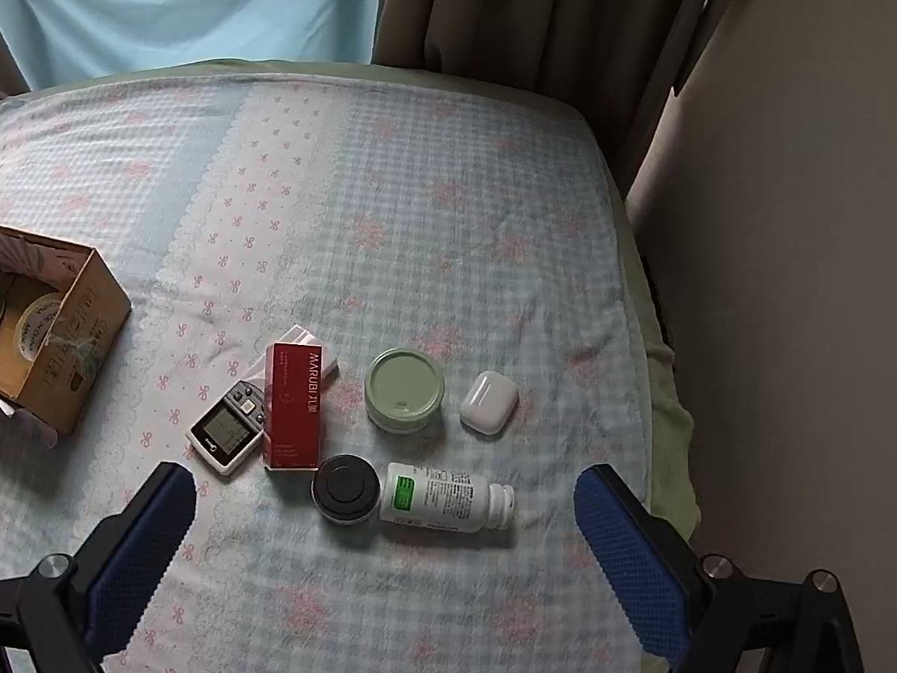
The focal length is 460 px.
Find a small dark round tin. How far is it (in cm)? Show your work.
Position in the image: (345, 490)
Endpoints: (312, 489), (380, 489)
Size in pixels = 380 − 312 = 68 px
Actual size ≈ 5.4 cm
Distance from the camera = focal length × actual size / size in pixels = 460 × 5.4 / 68 = 36.5 cm
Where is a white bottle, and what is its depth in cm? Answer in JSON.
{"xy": [415, 493], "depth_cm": 33.8}
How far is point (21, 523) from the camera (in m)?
0.32
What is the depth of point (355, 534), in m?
0.36
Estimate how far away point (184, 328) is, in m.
0.45
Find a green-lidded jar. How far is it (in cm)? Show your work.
Position in the image: (403, 383)
Endpoints: (404, 348), (404, 434)
Size in pixels = 434 − 348 = 86 px
Actual size ≈ 7.6 cm
Distance from the camera = focal length × actual size / size in pixels = 460 × 7.6 / 86 = 40.7 cm
